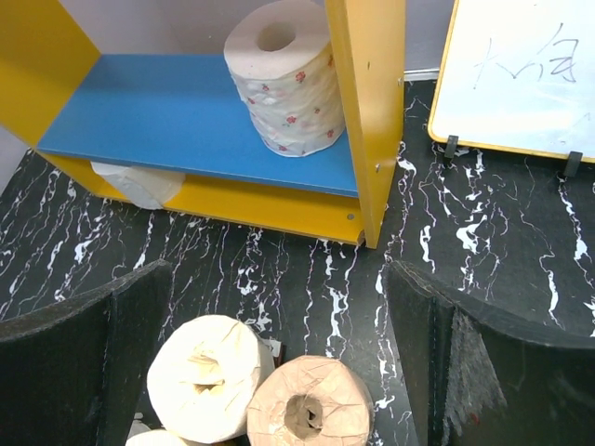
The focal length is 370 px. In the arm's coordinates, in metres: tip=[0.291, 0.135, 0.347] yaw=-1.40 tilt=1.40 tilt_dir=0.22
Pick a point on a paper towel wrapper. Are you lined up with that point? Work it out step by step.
Paper towel wrapper: at (312, 401)
Where the gripper would land if it went straight down: (361, 373)
Gap right in the image ≈ -0.038 m
Gap up in the image ≈ -0.035 m
Image right, in the arm's axes = (cos(yaw), sin(yaw)) = (cos(-1.40), sin(-1.40)) = (0.170, -0.985)
Image up, in the arm's axes = (-sin(yaw), cos(yaw)) = (0.985, 0.170)
Move = gap right × image right + gap up × image up = -0.038 × (0.170, -0.985) + (-0.035) × (0.985, 0.170) = (-0.041, 0.031) m
Goal = tip + move = (0.291, 0.135) + (-0.041, 0.031) = (0.250, 0.166) m
Length of the move = √((-0.041)² + 0.031²) = 0.051 m
Lined up (within 0.02 m)? 0.051 ≥ 0.02, so no
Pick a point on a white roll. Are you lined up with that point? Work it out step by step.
White roll: at (277, 51)
Where the gripper would land if it went straight down: (361, 373)
Gap right in the image ≈ -0.024 m
Gap up in the image ≈ 0.237 m
Image right, in the arm's axes = (cos(yaw), sin(yaw)) = (cos(-1.40), sin(-1.40)) = (0.170, -0.985)
Image up, in the arm's axes = (-sin(yaw), cos(yaw)) = (0.985, 0.170)
Move = gap right × image right + gap up × image up = -0.024 × (0.170, -0.985) + 0.237 × (0.985, 0.170) = (0.229, 0.064) m
Goal = tip + move = (0.291, 0.135) + (0.229, 0.064) = (0.520, 0.199) m
Length of the move = √(0.229² + 0.064²) = 0.238 m
Lined up (within 0.02 m)? 0.238 ≥ 0.02, so no
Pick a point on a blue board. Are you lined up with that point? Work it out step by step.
Blue board: at (160, 111)
Where the gripper would land if it went straight down: (361, 373)
Gap right in the image ≈ -0.230 m
Gap up in the image ≈ 0.331 m
Image right, in the arm's axes = (cos(yaw), sin(yaw)) = (cos(-1.40), sin(-1.40)) = (0.170, -0.985)
Image up, in the arm's axes = (-sin(yaw), cos(yaw)) = (0.985, 0.170)
Move = gap right × image right + gap up × image up = -0.230 × (0.170, -0.985) + 0.331 × (0.985, 0.170) = (0.287, 0.283) m
Goal = tip + move = (0.291, 0.135) + (0.287, 0.283) = (0.578, 0.418) m
Length of the move = √(0.287² + 0.283²) = 0.403 m
Lined up (within 0.02 m)? 0.403 ≥ 0.02, so no
